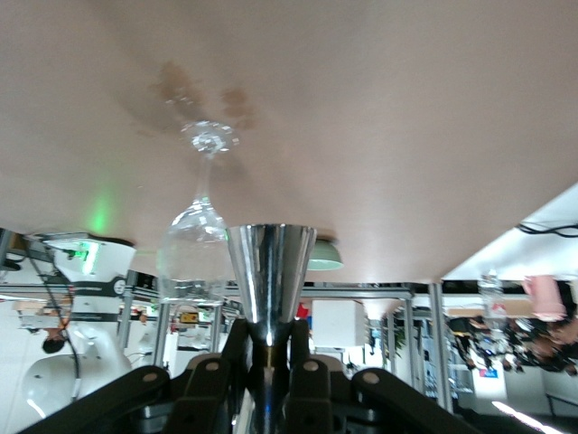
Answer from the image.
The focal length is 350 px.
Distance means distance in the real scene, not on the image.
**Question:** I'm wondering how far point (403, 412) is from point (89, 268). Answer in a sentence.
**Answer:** A string stretched from point (89, 268) to point (403, 412) would measure 95.4 centimeters.

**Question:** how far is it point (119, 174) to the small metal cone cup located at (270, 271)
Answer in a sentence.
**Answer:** Measured point to point, point (119, 174) and the small metal cone cup located at (270, 271) are 47.6 centimeters apart.

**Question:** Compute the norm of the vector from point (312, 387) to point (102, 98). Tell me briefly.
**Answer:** As the crow flies, point (312, 387) to point (102, 98) is 36.6 centimeters.

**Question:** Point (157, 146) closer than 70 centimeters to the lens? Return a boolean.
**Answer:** true

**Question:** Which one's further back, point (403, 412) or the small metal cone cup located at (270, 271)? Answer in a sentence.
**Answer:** Out of point (403, 412) and the small metal cone cup located at (270, 271), the one further from the camera is the small metal cone cup located at (270, 271).

